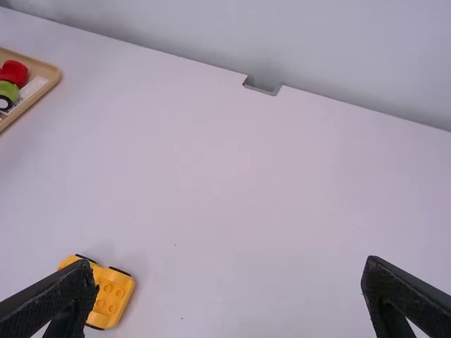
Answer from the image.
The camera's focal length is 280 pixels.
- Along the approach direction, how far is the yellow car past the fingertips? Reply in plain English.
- The yellow car is 0.149 m ahead.
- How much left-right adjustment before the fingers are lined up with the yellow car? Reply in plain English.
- I'd say 0.123 m left.
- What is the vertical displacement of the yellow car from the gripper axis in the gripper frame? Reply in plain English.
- It's 0.172 m down.
